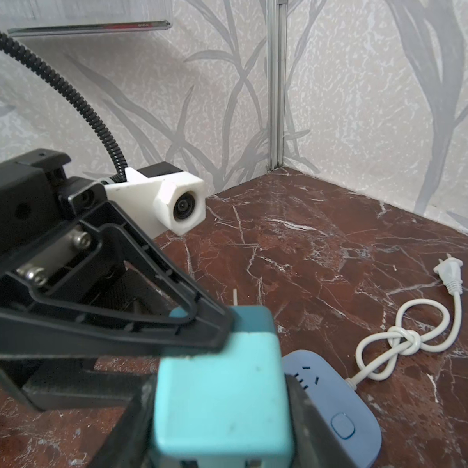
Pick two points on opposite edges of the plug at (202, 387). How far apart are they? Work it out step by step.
Real size ≈ 3.9 cm
Edge pixels: (156, 387), (285, 387)
Apparent size = 285 - 156 = 129 px
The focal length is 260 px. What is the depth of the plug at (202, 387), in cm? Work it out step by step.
Depth = focal length × real size / apparent size = 260 × 3.9 / 129 = 7.9 cm
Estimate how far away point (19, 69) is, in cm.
44.7
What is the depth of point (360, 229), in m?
0.47
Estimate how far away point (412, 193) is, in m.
0.52
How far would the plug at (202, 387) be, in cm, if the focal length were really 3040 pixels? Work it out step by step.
Depth = focal length × real size / apparent size = 3040 × 3.9 / 129 = 91.9 cm
